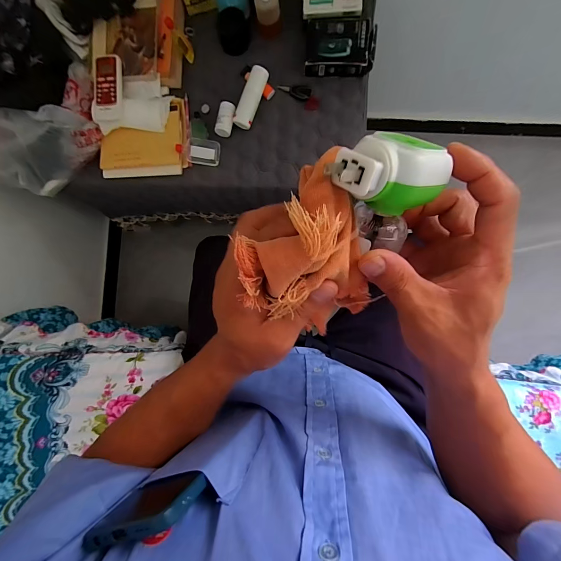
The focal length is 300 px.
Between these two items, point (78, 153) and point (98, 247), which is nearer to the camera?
point (78, 153)

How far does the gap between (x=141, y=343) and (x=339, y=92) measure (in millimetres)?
710

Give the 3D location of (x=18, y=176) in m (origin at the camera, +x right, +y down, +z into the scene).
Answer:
(-0.545, -0.216, 0.614)

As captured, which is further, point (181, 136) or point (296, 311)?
point (181, 136)

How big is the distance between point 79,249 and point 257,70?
0.844 m

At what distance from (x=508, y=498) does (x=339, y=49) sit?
29.12 inches

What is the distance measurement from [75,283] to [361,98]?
1.057m

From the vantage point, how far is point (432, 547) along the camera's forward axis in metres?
0.191

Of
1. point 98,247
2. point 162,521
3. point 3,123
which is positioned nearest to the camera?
point 162,521

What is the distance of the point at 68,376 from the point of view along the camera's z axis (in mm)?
612

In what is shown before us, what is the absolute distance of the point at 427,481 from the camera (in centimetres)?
26.5

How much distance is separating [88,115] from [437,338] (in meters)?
0.772

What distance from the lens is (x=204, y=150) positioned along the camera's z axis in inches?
25.47

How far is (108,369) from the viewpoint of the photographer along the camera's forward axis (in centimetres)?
62.8

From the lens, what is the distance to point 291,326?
0.733ft

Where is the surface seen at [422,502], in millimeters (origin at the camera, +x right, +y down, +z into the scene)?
(108, 170, 228)

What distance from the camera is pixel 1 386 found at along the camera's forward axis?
0.582 metres

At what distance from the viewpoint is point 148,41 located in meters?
0.629

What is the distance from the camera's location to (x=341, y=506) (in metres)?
0.210

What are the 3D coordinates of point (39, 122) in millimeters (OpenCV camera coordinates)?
(-482, -315, 596)

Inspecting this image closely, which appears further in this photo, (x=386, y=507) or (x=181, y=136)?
(x=181, y=136)

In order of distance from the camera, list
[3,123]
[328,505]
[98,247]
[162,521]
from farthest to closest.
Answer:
[98,247]
[3,123]
[328,505]
[162,521]

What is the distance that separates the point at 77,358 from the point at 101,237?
62.7 centimetres
